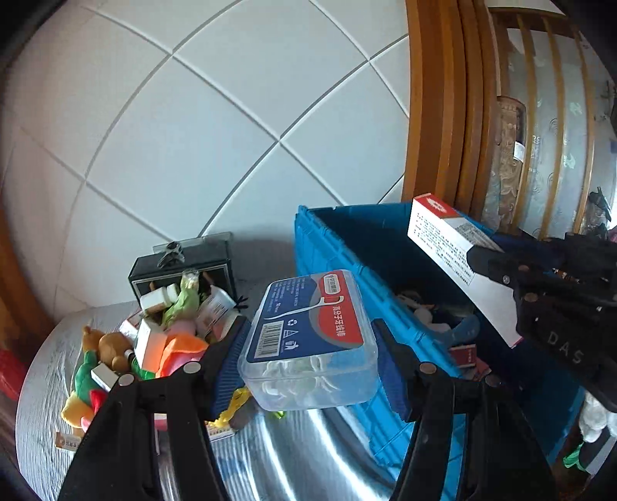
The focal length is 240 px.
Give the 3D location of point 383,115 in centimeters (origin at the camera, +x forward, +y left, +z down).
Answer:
(60.3, -23.3, -44.5)

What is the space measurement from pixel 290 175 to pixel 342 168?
0.16 m

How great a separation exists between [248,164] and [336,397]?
0.61 metres

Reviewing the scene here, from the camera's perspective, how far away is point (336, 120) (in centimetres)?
58.2

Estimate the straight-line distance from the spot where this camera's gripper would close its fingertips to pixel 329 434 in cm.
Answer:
35.9

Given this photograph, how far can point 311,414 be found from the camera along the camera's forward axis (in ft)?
1.27

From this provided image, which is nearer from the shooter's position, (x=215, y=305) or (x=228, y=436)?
(x=228, y=436)

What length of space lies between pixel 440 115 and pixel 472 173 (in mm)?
241

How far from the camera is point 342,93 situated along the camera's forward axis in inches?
21.31

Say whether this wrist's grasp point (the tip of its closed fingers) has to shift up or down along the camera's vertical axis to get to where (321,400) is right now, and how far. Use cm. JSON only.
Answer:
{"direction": "down", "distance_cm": 2.9}

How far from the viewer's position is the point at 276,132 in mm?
561

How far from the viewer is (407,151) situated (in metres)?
0.68

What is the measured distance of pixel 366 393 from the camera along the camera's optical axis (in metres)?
0.09

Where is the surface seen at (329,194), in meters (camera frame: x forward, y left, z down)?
(0.695, -0.067, -0.200)

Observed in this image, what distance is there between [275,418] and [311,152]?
655 millimetres

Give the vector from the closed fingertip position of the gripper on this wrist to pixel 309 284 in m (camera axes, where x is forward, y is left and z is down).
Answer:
(0.015, -0.002, -0.020)

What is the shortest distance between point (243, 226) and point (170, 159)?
28.9cm

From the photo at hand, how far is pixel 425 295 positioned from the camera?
25.04 inches

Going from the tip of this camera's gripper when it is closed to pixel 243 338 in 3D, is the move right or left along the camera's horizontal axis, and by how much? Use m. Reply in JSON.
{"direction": "left", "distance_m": 0.030}

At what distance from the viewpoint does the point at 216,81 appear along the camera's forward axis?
441 millimetres

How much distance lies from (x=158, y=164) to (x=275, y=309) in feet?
1.97

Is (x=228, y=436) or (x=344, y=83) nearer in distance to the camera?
(x=228, y=436)

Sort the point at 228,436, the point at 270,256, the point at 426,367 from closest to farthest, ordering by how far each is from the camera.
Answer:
the point at 426,367 → the point at 228,436 → the point at 270,256

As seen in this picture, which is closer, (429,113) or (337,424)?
(337,424)

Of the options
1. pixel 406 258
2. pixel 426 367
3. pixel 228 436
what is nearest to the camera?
pixel 426 367

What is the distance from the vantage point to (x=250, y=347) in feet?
0.33

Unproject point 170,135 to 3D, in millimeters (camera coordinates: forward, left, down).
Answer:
(475, 354, -323)
